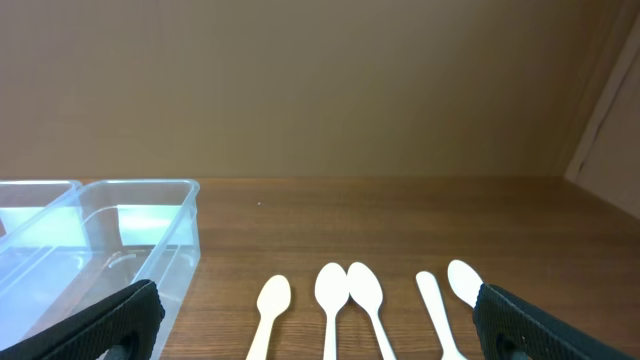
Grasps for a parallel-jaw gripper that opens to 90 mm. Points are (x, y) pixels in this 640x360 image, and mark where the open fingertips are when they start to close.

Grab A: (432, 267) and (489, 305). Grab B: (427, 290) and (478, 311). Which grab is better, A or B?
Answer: A

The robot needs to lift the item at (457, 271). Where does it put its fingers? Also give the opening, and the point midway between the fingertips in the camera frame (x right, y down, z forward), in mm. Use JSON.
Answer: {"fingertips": [[435, 275], [483, 294]], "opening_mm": 53, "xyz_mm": [162, 120, 368]}

